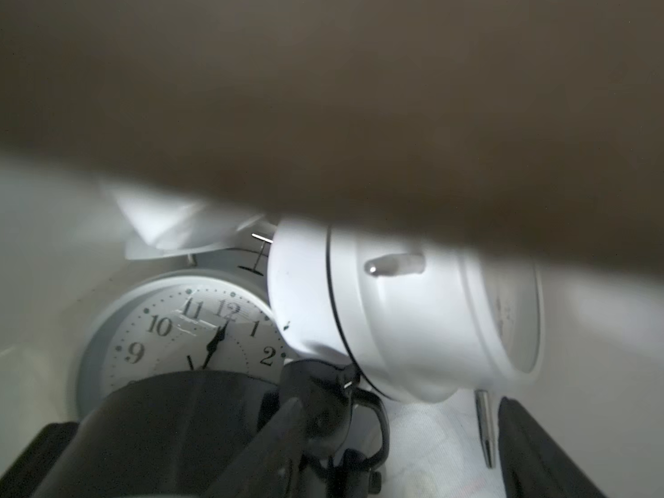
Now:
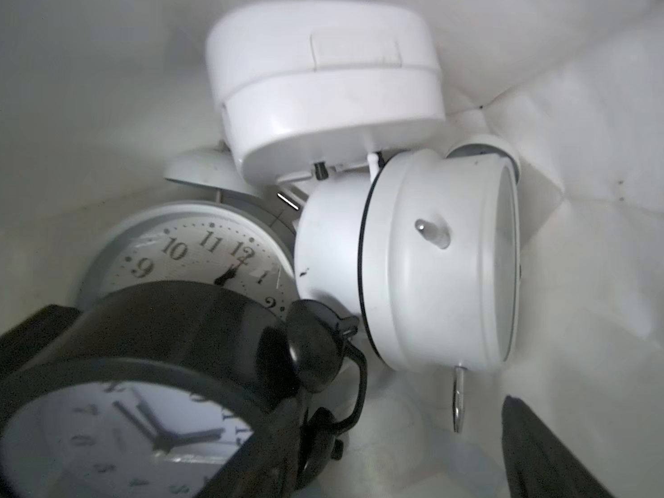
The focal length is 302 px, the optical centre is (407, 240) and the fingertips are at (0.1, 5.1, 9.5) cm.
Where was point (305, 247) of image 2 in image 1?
[280, 298]
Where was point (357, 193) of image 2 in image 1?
[315, 234]
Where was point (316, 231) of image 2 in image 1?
[286, 279]
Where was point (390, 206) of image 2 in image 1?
[350, 243]
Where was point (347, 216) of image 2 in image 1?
[312, 259]
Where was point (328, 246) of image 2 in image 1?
[303, 293]
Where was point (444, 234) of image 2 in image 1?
[415, 259]
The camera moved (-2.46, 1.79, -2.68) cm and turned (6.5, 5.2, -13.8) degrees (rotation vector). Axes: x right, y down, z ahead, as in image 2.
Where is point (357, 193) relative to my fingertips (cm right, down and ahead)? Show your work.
Same point in image 1: (315, 234)
Lens distortion: small
Corrected for the turn = (315, 234) rotated by (-6.5, -5.2, 13.8) degrees = (284, 242)
Disparity in x = 284 - 357 = -73 px
Pixels from centre = 284 - 407 = -123 px
Depth = (focal length * move right - pixels from centre * move ahead) / disparity = (302 * (-2.46) - (-123) * (-2.68)) / (-73) = (-742.92 - 329.64) / (-73) = -1072.56 / (-73) = 14.7 cm
Right of the camera = (x - centre x) * depth / focal length = (357 - 407) * 14.7 / 302 = -2.4 cm
Down from the camera = (y - centre y) * depth / focal length = (193 - 240) * 14.7 / 302 = -2.3 cm
From the fingertips = (right, down, depth) - fingertips = (-2.4, -2.3, 14.7) - (0.1, 5.1, 9.5) = (-2.5, -7.4, 5.2) cm
If I closed now, would that point be between the fingertips? no
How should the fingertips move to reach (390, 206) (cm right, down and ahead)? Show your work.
Same point in image 1: (350, 243)
Lens distortion: small
Corrected for the turn = (350, 243) rotated by (-6.5, -5.2, 13.8) degrees = (318, 260)
Disparity in x = 318 - 390 = -72 px
Pixels from centre = 318 - 407 = -89 px
Depth = (focal length * move right - pixels from centre * move ahead) / disparity = (302 * (-2.46) - (-89) * (-2.68)) / (-72) = (-742.92 - 238.52) / (-72) = -981.44 / (-72) = 13.6 cm
Right of the camera = (x - centre x) * depth / focal length = (390 - 407) * 13.6 / 302 = -0.8 cm
Down from the camera = (y - centre y) * depth / focal length = (206 - 240) * 13.6 / 302 = -1.5 cm
From the fingertips = (right, down, depth) - fingertips = (-0.8, -1.5, 13.6) - (0.1, 5.1, 9.5) = (-0.9, -6.6, 4.1) cm
If I closed now, would that point be between the fingertips? no
